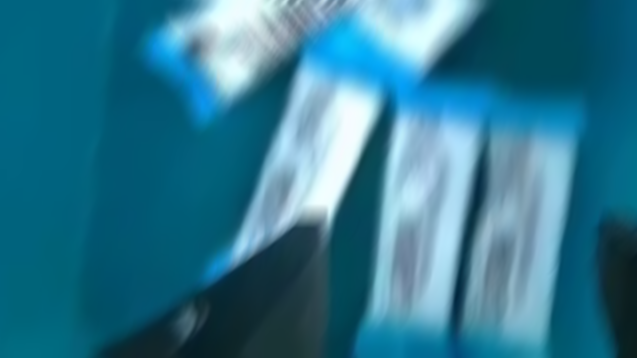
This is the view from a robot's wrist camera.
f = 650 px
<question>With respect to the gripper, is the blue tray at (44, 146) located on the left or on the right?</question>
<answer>Left</answer>
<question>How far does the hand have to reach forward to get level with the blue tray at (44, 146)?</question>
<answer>9.3 cm</answer>
